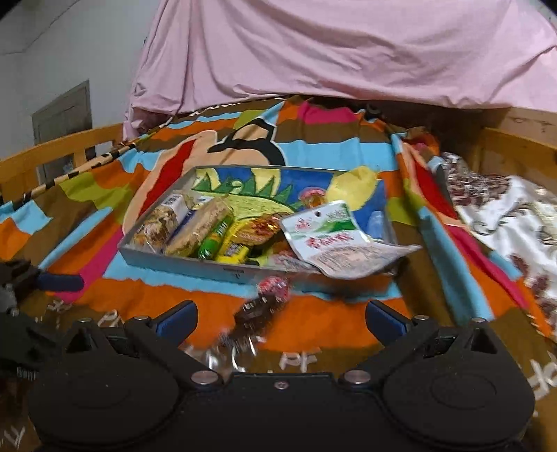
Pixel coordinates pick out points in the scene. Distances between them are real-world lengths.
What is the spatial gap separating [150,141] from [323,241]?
57.8cm

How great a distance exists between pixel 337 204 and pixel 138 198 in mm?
382

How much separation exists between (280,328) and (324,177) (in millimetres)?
300

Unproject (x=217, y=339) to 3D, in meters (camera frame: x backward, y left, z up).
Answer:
(-0.217, 0.058, -0.089)

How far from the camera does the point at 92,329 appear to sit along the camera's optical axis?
0.069m

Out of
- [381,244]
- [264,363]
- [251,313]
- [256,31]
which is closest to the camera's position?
[264,363]

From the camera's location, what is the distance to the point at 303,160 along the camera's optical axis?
1.627 feet

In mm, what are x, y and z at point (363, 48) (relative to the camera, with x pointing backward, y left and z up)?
(-490, -202, 471)

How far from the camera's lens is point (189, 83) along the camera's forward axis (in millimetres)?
764

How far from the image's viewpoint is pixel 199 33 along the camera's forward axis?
2.304ft

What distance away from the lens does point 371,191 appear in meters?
0.395

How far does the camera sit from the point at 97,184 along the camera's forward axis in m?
0.449

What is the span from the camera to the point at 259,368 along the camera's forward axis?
7.06 inches

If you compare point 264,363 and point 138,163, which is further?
point 138,163

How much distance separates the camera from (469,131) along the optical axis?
20.90 inches

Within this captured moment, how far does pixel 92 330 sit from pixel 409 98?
2.200 ft

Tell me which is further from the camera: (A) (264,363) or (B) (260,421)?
(A) (264,363)
